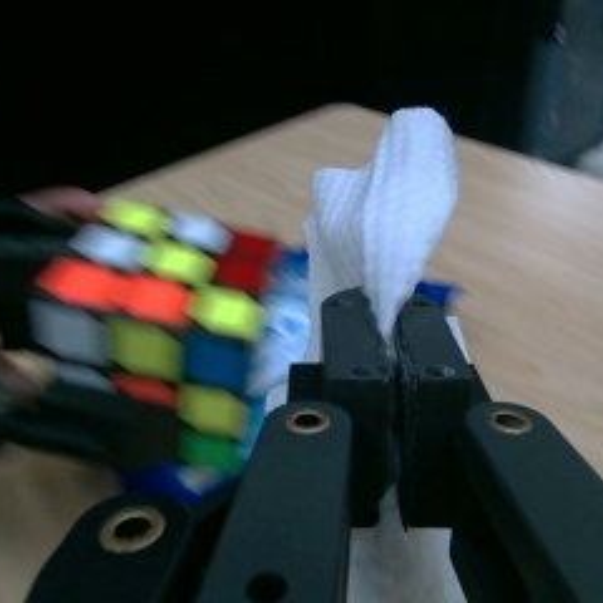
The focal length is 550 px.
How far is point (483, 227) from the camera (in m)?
0.436
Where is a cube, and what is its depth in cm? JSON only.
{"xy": [149, 312], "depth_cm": 13.8}
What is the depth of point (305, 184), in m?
0.514
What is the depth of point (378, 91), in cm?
150.3
